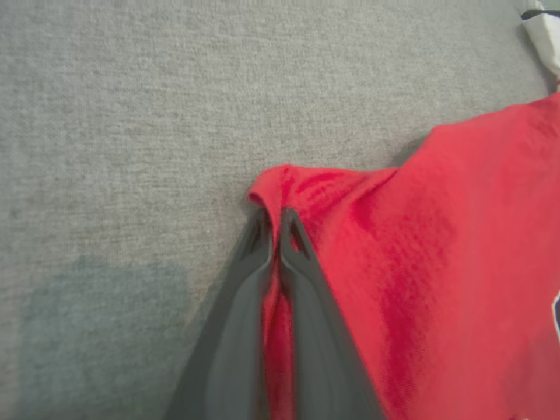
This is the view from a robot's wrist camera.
How far into the scene is the spot at column 132, row 390, counting from the camera? Give it in mm. Digits only.

69

depth from camera for the spot at column 392, row 102
Give it in mm. Digits only.

129

Estimate depth: the spot at column 186, row 183. Give it in mm. Digits only.

85

camera to the spot at column 315, row 61 distance pls
Give it in mm. Digits only.

117

What depth does the camera see the spot at column 177, row 347 at? Give it in mm. Digits only.

75

How far into the scene is the spot at column 16, row 357, counting from the camera? Give it in mm. Digits only.

61

The spot at column 393, row 148 — depth? Give it in mm. Digits only.

122

